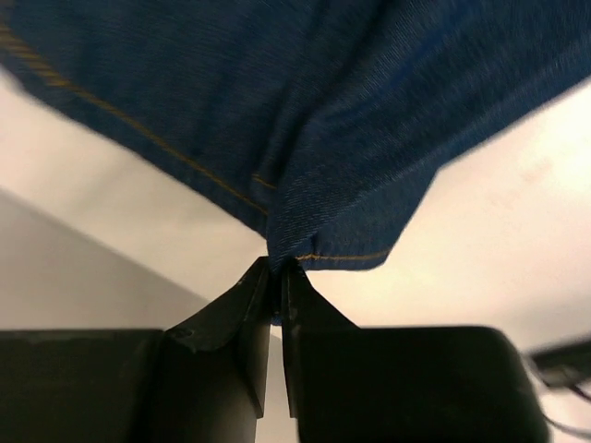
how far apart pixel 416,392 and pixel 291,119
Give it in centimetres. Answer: About 12.9 centimetres.
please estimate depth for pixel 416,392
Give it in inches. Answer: About 1.2 inches.
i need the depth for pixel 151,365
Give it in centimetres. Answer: About 3.2 centimetres.
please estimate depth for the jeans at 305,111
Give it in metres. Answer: About 0.144 metres.
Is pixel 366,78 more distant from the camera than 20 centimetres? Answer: No.
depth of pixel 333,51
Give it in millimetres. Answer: About 132 millimetres.
